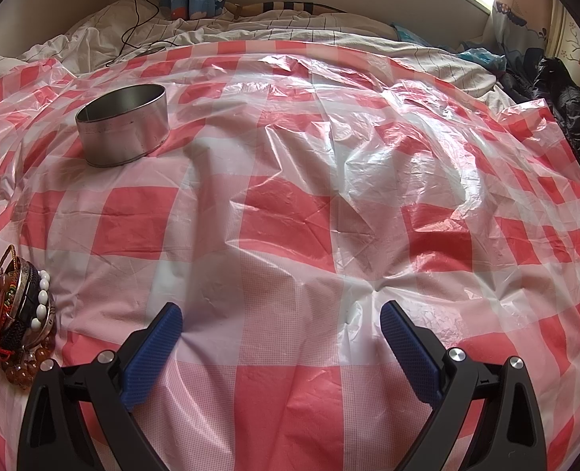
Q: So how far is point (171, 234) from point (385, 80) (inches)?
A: roughly 17.3 in
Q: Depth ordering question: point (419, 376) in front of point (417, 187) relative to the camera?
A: Yes.
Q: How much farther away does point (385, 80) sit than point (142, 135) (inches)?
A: by 7.2 in
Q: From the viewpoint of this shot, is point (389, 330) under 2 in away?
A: No.
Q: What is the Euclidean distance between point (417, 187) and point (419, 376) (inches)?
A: The distance is about 5.8 in.
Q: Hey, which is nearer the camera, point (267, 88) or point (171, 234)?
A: It looks like point (171, 234) is nearer.
